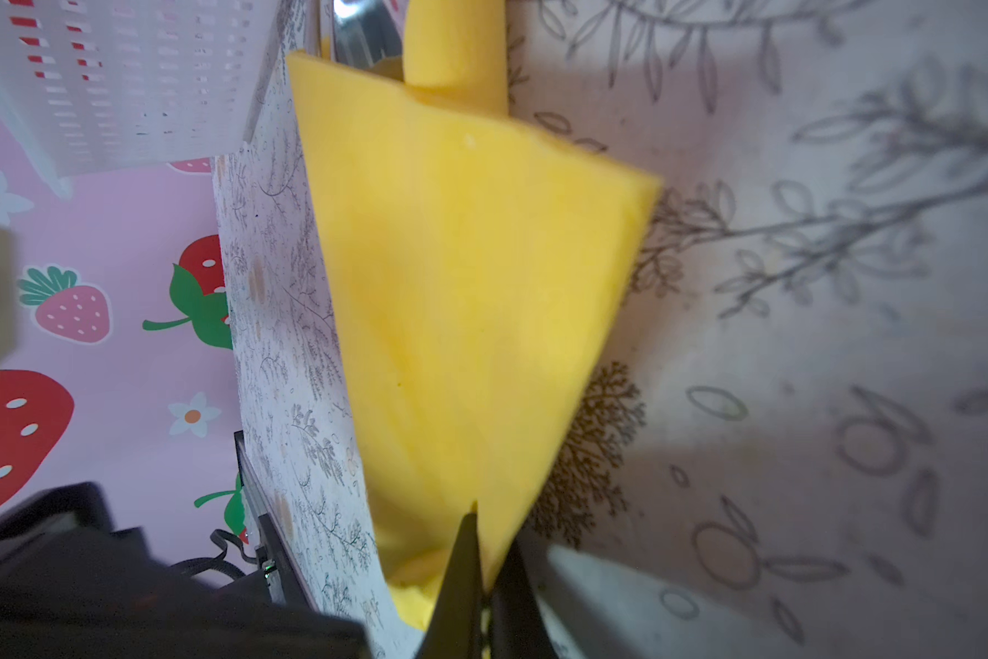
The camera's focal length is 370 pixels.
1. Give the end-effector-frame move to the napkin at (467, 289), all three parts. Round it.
0 centimeters left, then 6 centimeters up, then 1 centimeter forward.
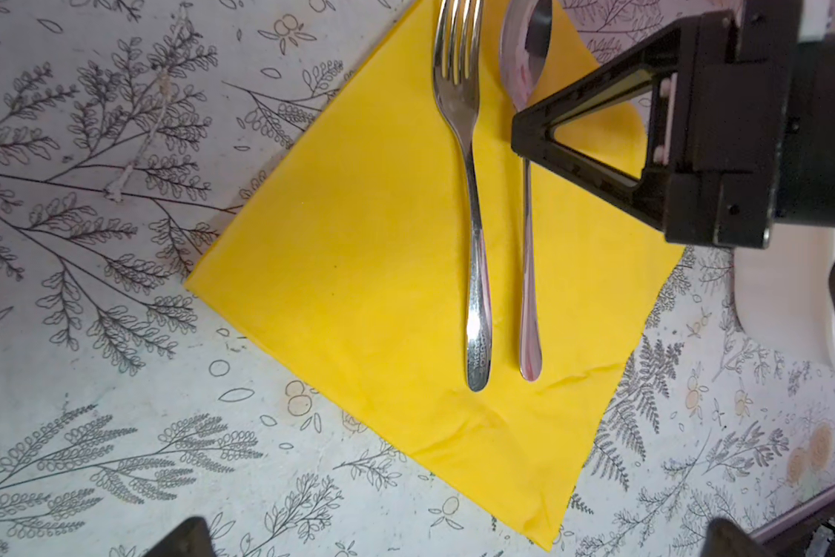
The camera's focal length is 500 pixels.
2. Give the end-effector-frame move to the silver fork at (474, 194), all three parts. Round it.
1 centimeter right, then 2 centimeters up, then 14 centimeters forward.
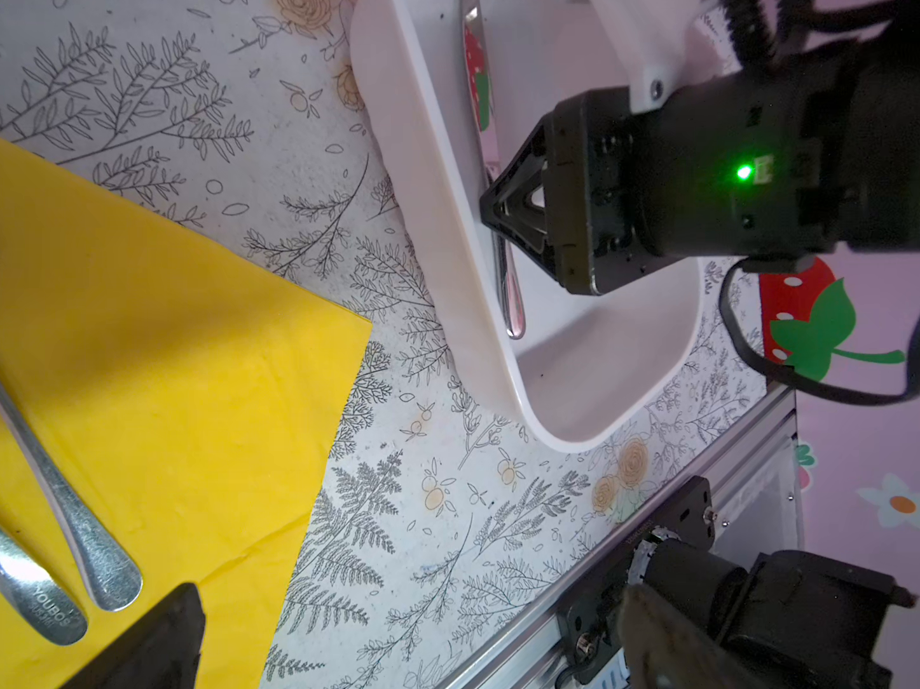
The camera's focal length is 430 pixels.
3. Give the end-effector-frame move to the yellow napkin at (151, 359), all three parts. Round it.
10 centimeters left, then 1 centimeter up, then 10 centimeters forward.
